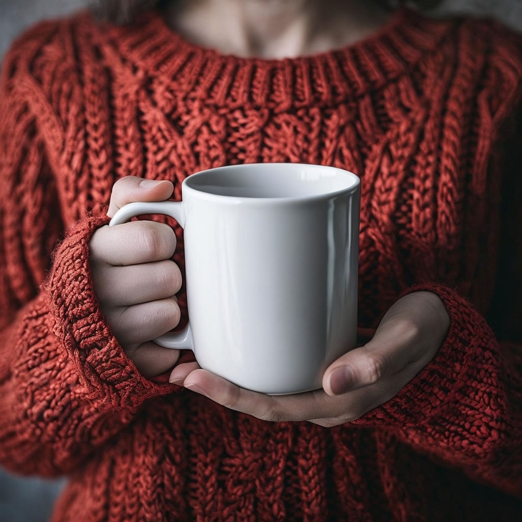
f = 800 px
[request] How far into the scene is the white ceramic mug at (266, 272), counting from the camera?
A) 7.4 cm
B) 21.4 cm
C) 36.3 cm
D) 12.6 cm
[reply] C
